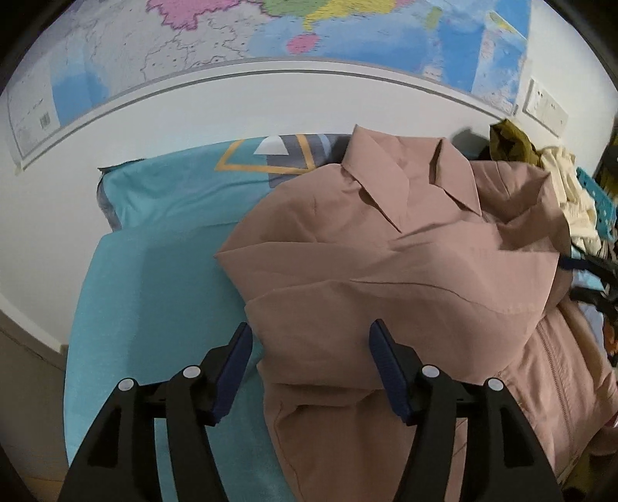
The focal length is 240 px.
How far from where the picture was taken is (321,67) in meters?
0.218

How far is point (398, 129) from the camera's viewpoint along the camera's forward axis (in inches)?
11.98

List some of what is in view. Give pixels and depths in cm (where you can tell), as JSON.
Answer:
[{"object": "pink jacket", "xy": [386, 263]}, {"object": "bed", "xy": [154, 270], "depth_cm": 20.3}, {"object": "wall map", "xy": [270, 34]}]

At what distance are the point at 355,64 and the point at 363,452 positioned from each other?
1.263 feet

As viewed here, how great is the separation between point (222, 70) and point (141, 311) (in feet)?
0.909

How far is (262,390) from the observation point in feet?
0.481

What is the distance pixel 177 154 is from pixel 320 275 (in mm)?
264

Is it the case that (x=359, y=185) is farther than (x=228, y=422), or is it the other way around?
(x=359, y=185)

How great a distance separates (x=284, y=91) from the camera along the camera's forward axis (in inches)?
9.37

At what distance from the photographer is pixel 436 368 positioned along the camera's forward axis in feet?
0.238

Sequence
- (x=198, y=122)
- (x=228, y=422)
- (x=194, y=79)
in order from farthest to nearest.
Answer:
(x=198, y=122) > (x=194, y=79) > (x=228, y=422)

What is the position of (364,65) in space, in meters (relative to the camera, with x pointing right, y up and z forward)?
(0.070, 0.253, 0.219)

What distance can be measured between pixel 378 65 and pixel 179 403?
1.201ft

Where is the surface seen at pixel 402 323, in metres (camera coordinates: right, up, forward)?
(0.054, -0.035, 0.128)

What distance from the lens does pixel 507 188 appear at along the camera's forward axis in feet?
0.774

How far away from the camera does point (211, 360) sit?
0.271 ft

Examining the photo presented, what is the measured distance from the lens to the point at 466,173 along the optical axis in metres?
0.280

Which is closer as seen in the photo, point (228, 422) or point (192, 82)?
point (228, 422)
